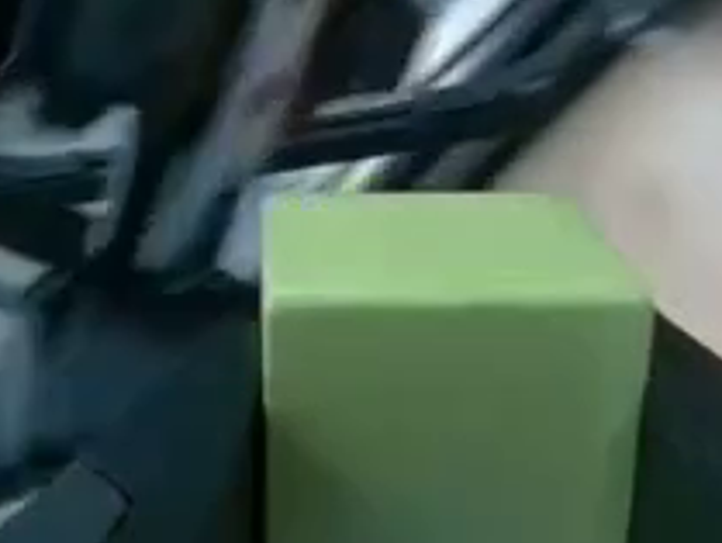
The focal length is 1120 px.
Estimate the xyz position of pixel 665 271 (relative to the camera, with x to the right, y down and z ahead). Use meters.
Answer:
(0.130, -0.001, 0.498)

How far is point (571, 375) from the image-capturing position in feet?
0.287

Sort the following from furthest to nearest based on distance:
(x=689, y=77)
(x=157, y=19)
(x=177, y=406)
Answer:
(x=689, y=77)
(x=157, y=19)
(x=177, y=406)

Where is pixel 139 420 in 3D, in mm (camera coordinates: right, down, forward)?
(-16, 11, 82)

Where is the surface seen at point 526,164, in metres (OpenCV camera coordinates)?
(0.089, -0.060, 0.618)

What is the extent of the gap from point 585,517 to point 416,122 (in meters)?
0.526

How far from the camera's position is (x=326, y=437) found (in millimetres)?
88

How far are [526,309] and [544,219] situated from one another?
0.081 feet

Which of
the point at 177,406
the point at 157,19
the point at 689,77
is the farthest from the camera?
the point at 689,77

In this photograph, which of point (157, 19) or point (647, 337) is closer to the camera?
point (647, 337)

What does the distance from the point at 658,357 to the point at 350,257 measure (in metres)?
0.026

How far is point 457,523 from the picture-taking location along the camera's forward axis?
9.1cm

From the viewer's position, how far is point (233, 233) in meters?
0.228

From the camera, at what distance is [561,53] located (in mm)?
585

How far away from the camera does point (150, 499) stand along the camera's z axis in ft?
0.229

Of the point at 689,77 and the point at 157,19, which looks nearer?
the point at 157,19

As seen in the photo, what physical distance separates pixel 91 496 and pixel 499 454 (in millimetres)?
33

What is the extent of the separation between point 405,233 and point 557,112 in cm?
52.1

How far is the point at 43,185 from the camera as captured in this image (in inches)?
24.77

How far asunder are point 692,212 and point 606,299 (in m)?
0.428

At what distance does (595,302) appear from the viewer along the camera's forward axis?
3.42 inches

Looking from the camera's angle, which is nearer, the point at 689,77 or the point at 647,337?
the point at 647,337

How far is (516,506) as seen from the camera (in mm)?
90
